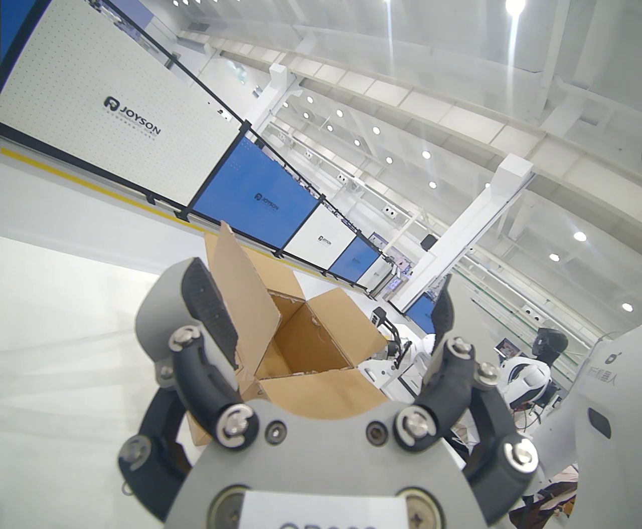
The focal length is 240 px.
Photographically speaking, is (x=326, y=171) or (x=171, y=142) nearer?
(x=171, y=142)

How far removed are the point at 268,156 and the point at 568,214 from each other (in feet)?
29.476

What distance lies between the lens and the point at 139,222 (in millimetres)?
1901

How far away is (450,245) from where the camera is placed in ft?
26.060

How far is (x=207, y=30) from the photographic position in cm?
770.8

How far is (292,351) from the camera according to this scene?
0.671 meters

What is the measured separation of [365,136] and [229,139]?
798.1 centimetres

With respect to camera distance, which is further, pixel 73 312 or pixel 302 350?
pixel 302 350

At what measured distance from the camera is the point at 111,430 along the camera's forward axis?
0.295 m

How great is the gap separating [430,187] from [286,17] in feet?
25.141

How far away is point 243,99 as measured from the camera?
7.546 m

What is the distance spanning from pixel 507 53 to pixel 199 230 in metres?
8.452

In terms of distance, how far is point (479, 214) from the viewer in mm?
7694

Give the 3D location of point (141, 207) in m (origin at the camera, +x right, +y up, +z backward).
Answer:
(-1.659, 0.515, -2.073)

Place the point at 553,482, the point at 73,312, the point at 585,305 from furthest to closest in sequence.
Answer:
the point at 585,305, the point at 553,482, the point at 73,312

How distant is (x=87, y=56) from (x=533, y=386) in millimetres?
3592

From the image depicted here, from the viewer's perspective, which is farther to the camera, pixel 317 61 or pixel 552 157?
pixel 317 61

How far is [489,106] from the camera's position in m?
6.850

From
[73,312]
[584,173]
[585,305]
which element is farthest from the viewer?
[585,305]

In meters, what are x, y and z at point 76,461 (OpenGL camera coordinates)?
(-0.291, -0.228, -0.244)

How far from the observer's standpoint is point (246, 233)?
3152 millimetres

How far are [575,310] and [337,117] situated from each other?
1108.8 centimetres

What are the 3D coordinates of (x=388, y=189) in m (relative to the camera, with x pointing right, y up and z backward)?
(2.375, 2.909, -9.139)
